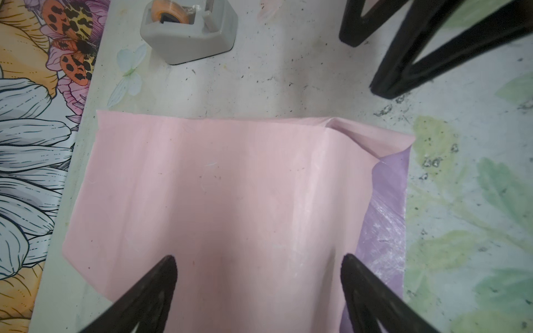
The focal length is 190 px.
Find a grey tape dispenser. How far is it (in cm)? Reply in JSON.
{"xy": [187, 31], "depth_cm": 22.6}
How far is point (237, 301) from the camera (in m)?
0.102
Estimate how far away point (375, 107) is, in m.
0.166
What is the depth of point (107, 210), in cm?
15.1
